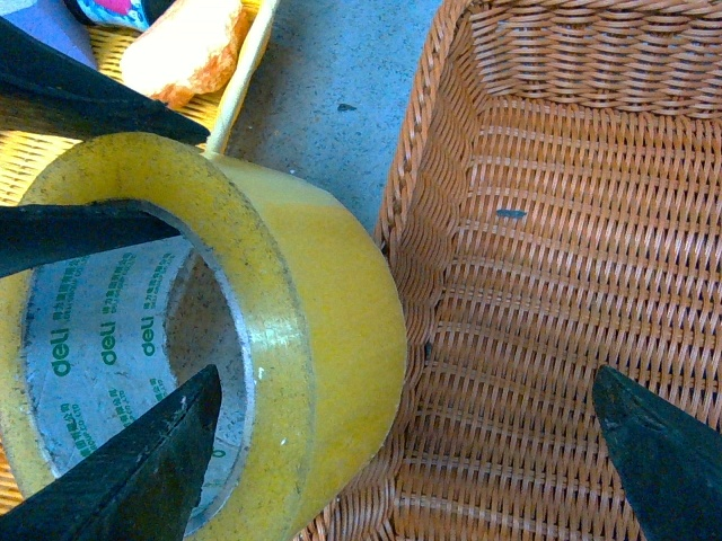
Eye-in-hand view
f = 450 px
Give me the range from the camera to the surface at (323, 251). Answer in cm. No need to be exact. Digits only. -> 10
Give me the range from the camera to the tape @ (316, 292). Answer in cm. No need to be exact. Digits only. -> 9
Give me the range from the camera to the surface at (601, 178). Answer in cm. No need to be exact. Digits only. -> 26
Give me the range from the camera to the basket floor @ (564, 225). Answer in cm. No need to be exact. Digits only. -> 25
